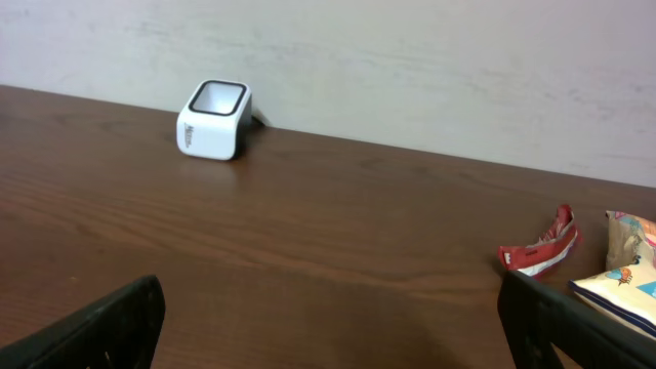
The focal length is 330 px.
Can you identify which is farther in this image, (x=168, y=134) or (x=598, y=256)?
(x=168, y=134)

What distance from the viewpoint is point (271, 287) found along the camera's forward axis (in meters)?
0.303

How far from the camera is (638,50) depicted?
0.486 metres

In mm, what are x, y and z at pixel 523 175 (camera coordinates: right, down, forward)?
(333, -12, 555)

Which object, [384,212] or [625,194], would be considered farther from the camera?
[625,194]

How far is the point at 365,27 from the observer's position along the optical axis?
0.518m

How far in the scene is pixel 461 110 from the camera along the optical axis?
559 mm

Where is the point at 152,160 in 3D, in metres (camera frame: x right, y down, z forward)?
(-0.249, -0.033, 0.478)

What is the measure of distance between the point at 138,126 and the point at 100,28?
0.187 m

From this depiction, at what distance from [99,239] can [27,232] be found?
73 mm

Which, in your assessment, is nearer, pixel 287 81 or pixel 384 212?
pixel 384 212

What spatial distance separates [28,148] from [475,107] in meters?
0.685

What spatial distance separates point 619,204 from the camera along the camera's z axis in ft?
1.644

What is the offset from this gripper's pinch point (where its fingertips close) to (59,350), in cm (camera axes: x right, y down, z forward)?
(-4.7, -0.5, -3.6)

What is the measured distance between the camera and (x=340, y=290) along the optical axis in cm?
30.9

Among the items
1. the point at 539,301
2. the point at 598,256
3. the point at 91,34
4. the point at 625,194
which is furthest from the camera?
the point at 91,34

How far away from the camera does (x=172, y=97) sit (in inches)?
24.32

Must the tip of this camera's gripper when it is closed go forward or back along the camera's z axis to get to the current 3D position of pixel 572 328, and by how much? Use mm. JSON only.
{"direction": "back", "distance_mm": 26}

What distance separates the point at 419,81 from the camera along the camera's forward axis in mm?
546

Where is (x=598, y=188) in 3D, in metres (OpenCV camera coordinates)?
(0.449, 0.009, 0.541)

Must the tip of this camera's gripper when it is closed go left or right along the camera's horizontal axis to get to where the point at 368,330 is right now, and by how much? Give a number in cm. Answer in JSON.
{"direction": "right", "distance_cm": 3.6}

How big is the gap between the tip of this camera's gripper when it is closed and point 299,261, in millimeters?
245

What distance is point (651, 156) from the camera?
554 millimetres

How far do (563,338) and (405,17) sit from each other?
524 mm

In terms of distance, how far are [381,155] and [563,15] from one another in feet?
1.078

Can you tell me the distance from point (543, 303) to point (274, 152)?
481 millimetres

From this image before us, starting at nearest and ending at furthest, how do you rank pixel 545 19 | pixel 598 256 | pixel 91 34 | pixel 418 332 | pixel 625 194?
pixel 418 332, pixel 598 256, pixel 545 19, pixel 625 194, pixel 91 34
